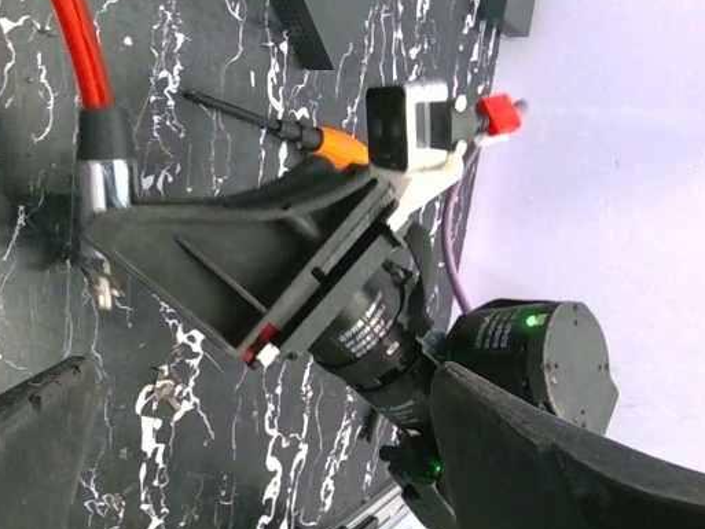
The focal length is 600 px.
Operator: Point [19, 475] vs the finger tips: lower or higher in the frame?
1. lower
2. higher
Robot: 1. lower
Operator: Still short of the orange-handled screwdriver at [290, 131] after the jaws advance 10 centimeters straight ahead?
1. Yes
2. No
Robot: 1. Yes
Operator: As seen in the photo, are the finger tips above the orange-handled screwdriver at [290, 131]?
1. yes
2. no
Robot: 2. no
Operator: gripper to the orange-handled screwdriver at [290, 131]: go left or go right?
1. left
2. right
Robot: 2. right
